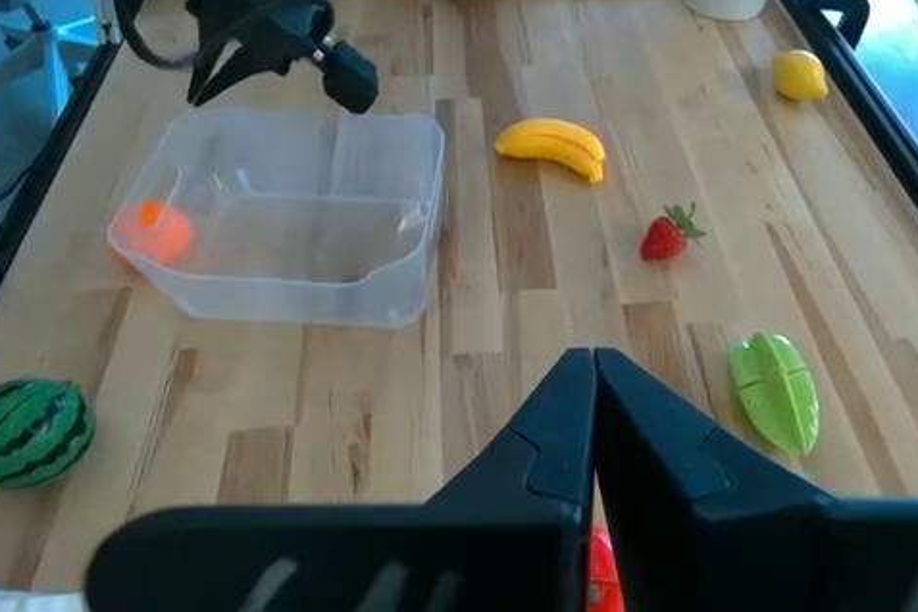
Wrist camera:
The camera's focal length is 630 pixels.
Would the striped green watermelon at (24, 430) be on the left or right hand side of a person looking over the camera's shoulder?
left
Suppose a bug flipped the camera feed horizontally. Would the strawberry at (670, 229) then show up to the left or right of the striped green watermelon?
left
